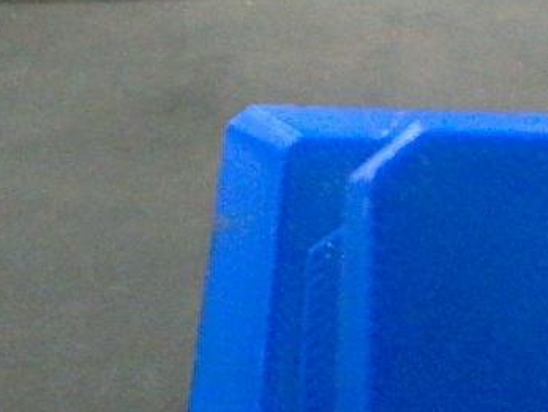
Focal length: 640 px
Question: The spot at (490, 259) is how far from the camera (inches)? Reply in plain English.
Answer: Relative to the camera, the spot at (490, 259) sits at a depth of 2.4 inches.

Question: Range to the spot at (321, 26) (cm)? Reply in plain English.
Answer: Seen from the camera, the spot at (321, 26) lies at a depth of 89.6 centimeters.

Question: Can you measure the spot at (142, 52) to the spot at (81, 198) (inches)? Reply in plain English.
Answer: The Euclidean distance from the spot at (142, 52) to the spot at (81, 198) measures 13.0 inches.

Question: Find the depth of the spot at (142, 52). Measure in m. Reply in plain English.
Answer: The depth of the spot at (142, 52) is 0.810 meters.

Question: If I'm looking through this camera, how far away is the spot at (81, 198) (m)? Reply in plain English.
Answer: The distance between the lens and the spot at (81, 198) is 0.534 meters.

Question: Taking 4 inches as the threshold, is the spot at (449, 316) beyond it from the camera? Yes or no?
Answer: no

